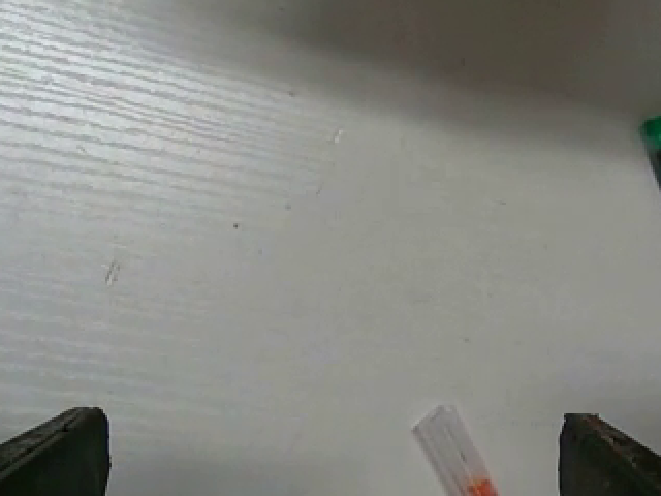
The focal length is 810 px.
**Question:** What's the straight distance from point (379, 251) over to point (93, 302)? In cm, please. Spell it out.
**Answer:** nine centimetres

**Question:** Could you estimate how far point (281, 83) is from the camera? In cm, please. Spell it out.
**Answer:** twenty-six centimetres

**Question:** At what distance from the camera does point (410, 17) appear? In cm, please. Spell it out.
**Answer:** twenty-eight centimetres

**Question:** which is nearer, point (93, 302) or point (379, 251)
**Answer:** point (93, 302)

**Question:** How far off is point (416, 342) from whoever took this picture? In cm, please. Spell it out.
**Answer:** twenty-eight centimetres

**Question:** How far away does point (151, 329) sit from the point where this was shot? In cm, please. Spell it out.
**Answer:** twenty-four centimetres

